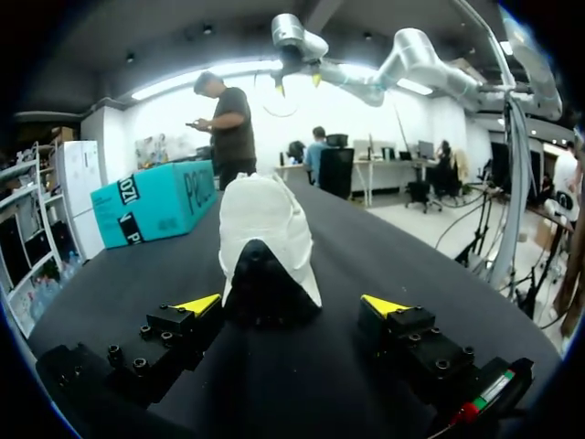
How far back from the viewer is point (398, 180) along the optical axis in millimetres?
3646

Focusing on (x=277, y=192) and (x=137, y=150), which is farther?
(x=137, y=150)

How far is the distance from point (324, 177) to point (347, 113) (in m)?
1.858

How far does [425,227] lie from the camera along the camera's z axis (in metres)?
2.057

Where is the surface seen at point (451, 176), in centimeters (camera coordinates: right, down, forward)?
(291.5, -89.5, 259.1)

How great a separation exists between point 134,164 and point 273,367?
401.7 cm

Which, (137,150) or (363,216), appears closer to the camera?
(363,216)

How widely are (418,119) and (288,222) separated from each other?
16.377ft

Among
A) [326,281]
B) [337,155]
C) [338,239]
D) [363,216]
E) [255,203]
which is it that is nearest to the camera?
[255,203]

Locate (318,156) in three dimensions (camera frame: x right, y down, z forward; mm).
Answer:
(311, -821, 2229)

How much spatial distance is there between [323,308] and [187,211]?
1.209 feet

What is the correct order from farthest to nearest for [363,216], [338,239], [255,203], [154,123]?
1. [154,123]
2. [363,216]
3. [338,239]
4. [255,203]

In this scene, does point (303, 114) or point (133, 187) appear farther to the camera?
point (303, 114)

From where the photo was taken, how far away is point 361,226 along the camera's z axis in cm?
33.8

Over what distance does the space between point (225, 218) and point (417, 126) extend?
194.23 inches

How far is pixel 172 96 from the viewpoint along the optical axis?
234.8 centimetres

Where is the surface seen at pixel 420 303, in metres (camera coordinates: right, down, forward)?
(0.122, 0.075, 0.145)

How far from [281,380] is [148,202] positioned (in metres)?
0.411

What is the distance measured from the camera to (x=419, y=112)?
327.3 centimetres

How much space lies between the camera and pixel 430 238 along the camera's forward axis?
5.819 ft

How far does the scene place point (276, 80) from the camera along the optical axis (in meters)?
0.423

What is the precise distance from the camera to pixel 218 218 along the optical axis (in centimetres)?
47.7

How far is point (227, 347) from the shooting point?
12.7 centimetres
